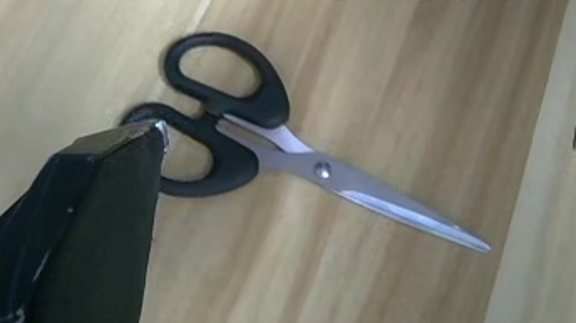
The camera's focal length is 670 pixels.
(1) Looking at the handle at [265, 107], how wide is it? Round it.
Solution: About 3 centimeters
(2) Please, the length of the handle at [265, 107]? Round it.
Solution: About 5 centimeters
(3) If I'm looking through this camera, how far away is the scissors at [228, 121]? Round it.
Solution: About 25 centimeters
